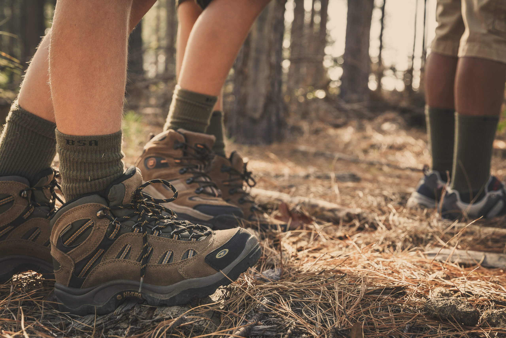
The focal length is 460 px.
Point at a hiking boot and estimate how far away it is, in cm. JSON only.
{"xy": [140, 251], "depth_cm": 61.9}
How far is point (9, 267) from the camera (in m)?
0.664
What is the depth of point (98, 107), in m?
0.596
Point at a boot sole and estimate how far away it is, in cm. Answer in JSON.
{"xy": [150, 292], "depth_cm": 60.2}
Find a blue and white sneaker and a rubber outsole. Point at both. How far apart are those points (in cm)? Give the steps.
Blue and white sneaker: pixel (427, 191), depth ~ 111.5 cm
Rubber outsole: pixel (159, 297), depth ~ 59.7 cm
Gap in the image plane ~ 56.1 cm
Depth gap = 111.5 - 59.7 = 51.8 cm
Straight-line distance = sqrt(gap in the image plane**2 + depth gap**2) = sqrt(56.1**2 + 51.8**2) = 76.4 cm
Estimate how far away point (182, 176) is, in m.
0.835
